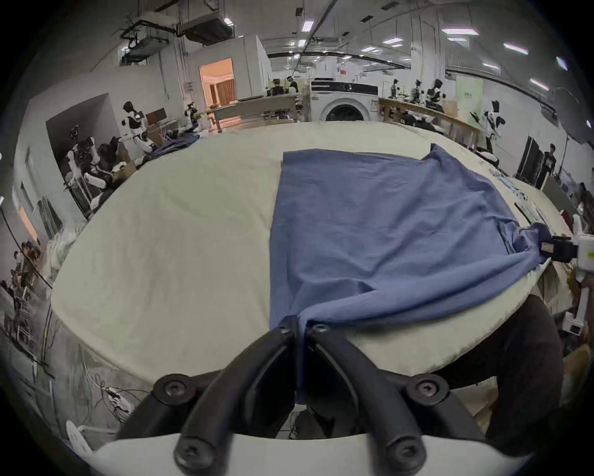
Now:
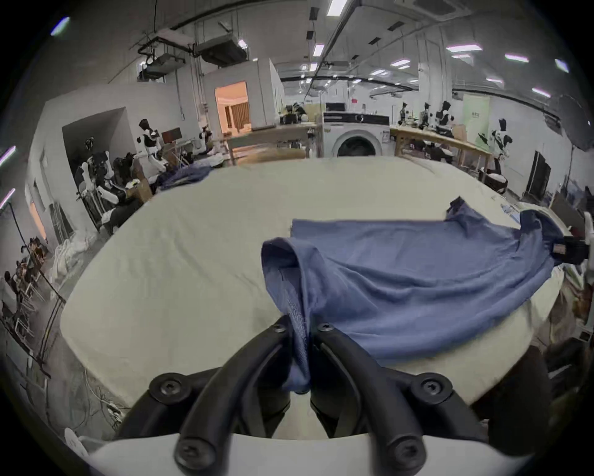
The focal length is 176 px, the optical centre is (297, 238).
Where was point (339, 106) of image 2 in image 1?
[328, 79]
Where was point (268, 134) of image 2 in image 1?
[255, 103]
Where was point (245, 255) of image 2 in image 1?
[234, 191]
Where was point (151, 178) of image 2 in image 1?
[137, 160]
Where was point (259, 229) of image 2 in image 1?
[247, 172]
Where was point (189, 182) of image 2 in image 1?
[177, 148]
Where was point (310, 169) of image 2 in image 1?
[297, 130]
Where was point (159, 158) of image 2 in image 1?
[144, 139]
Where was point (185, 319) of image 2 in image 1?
[170, 251]
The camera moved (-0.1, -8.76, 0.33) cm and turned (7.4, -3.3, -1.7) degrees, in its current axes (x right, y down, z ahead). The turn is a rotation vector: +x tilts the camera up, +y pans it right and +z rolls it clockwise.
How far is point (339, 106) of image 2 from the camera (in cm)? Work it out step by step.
In image 1: (328, 79)
Lens distortion: too large to triangulate
Estimated depth ≈ 573.4 cm
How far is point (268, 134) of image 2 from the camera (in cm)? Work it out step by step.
In image 1: (255, 103)
Lens distortion: too large to triangulate
Estimated depth ≈ 127.9 cm
